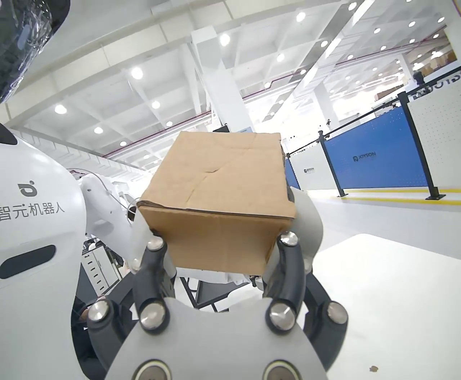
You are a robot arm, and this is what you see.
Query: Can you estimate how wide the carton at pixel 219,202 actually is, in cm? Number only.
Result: 7.7
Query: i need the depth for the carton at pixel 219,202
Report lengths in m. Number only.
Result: 0.088
